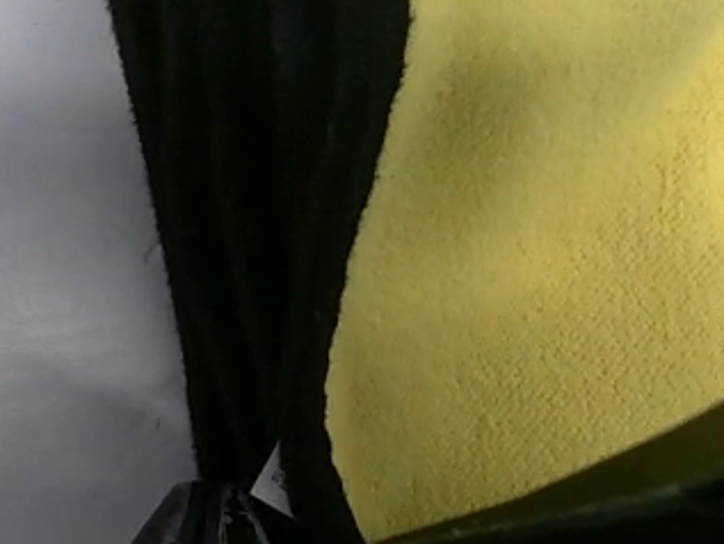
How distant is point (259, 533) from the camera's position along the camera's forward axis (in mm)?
115

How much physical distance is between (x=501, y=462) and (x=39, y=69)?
0.113 metres

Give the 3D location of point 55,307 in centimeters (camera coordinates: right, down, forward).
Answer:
(-4.6, 0.5, 13.0)

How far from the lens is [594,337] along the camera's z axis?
19.3cm

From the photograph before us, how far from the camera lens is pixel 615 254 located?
7.71 inches

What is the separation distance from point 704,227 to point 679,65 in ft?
0.120

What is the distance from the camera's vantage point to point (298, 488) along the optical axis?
0.145 meters

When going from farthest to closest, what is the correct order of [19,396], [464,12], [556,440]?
[556,440] → [464,12] → [19,396]

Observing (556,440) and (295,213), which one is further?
(556,440)

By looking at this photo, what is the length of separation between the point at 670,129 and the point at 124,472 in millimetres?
135

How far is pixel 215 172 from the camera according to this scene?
0.431ft

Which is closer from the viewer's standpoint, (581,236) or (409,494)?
(409,494)

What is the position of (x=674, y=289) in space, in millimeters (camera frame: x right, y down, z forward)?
(68, 4, 206)

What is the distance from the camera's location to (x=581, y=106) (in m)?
0.183

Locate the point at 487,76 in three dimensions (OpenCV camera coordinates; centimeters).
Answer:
(2.2, -3.5, 16.9)

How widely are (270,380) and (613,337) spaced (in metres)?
0.087

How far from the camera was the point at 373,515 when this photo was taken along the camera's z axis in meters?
0.166

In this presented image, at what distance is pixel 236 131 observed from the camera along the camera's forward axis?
0.428 feet

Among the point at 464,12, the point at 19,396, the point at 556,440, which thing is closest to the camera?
the point at 19,396

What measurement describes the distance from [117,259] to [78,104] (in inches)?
0.93

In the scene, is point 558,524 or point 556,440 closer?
point 558,524

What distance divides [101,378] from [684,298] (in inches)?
5.25

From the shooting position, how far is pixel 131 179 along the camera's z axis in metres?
0.134
